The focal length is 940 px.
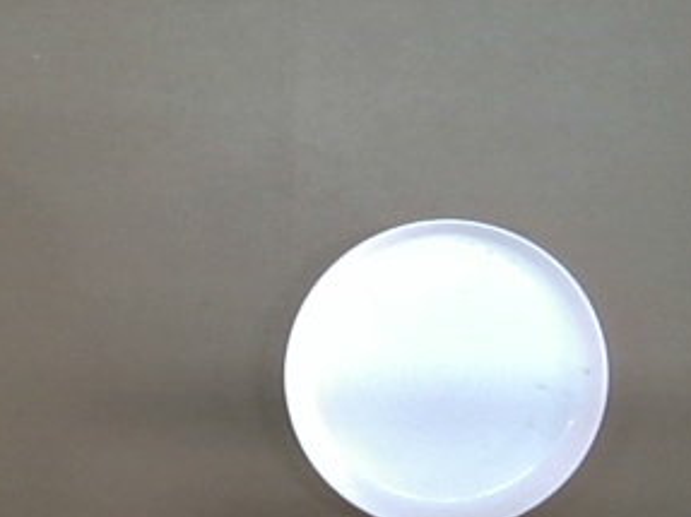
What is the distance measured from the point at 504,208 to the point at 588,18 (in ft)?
0.371

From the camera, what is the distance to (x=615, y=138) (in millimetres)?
550

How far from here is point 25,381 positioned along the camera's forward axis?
580 millimetres

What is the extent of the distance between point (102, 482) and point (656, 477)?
1.121ft

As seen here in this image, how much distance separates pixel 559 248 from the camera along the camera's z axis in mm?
555

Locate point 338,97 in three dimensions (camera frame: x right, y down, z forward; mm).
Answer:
(-5, -93, 559)

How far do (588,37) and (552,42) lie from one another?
2.0cm

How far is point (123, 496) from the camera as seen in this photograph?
1.901 ft

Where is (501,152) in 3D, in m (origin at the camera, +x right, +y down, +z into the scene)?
(0.089, -0.059, 0.555)

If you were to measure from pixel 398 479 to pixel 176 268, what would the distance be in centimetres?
18.8

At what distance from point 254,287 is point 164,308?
58mm

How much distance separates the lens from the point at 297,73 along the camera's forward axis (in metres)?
0.560

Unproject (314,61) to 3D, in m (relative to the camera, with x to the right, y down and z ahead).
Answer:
(-0.019, -0.113, 0.559)

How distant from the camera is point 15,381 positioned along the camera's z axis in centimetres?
58.1

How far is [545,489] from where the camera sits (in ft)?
1.786

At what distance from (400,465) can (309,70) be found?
24.1 centimetres

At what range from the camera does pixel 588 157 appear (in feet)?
1.810

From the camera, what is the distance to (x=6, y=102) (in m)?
0.572
